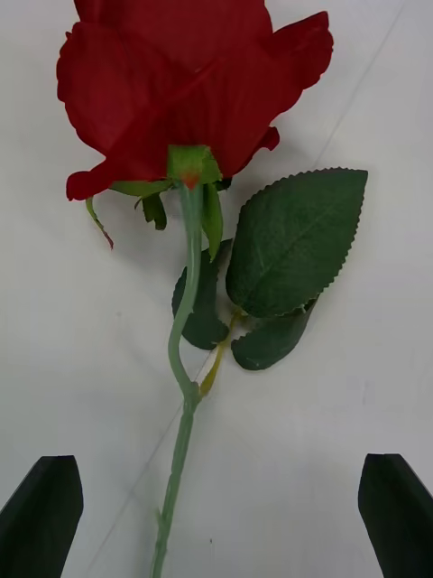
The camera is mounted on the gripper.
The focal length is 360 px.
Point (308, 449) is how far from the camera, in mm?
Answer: 163 millimeters.
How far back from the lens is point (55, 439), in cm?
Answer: 16.2 centimeters.
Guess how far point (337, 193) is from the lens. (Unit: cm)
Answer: 12.8 centimeters.
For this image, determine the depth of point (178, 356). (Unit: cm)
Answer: 14.6 centimeters.
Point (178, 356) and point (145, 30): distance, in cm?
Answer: 10.9 centimeters.
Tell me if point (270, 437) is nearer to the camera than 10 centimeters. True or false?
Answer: False.
